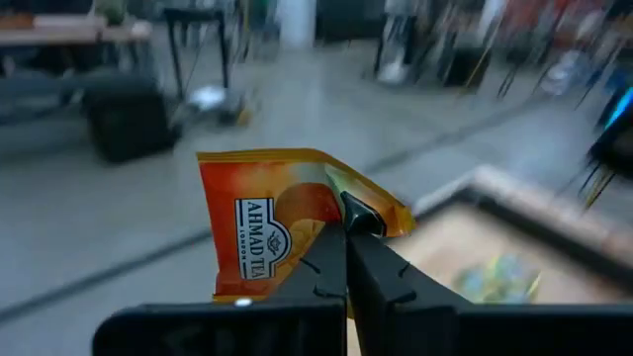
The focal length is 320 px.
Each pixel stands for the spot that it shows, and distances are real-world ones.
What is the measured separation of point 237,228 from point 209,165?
0.02 meters

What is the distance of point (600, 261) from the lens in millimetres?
491

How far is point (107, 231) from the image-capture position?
1.75 m

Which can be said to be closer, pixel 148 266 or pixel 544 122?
pixel 148 266

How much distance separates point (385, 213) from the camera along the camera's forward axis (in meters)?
0.10

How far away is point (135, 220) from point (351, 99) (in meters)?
2.78

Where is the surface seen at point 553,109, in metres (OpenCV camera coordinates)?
(2.907, -0.892, 3.940)

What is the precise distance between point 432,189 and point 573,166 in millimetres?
1409

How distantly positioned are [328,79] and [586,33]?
353.8cm

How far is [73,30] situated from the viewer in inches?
84.06

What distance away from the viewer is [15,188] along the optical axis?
205.1cm

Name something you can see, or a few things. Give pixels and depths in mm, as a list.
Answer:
- bright orange tea sachet (266,222): 106 mm

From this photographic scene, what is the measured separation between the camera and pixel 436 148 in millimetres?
2854

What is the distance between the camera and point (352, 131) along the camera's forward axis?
10.154 feet

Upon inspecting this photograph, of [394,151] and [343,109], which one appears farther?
[343,109]

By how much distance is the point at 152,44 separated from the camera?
246.0 centimetres

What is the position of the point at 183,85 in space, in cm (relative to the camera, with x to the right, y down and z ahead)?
(-139.1, -97.7, 326.4)
